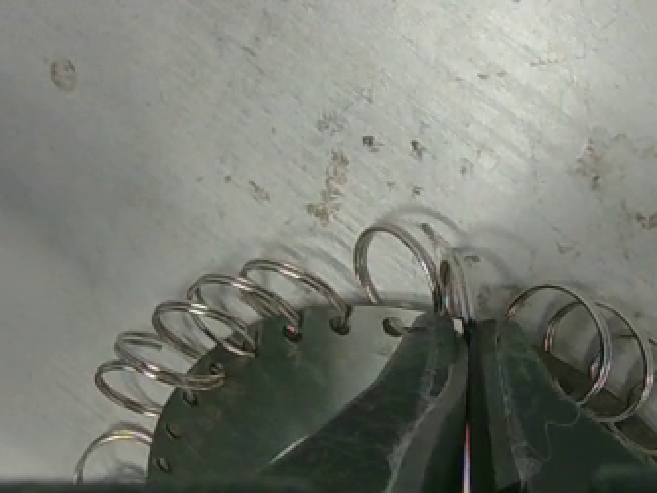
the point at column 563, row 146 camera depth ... 14.2 cm
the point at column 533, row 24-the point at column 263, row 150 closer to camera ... The point at column 533, row 24
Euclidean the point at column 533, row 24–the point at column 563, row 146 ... 2.1 cm
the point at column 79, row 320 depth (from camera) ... 21.0 cm
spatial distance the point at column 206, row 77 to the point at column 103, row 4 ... 2.5 cm
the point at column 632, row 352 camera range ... 15.0 cm
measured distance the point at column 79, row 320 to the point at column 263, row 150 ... 6.9 cm
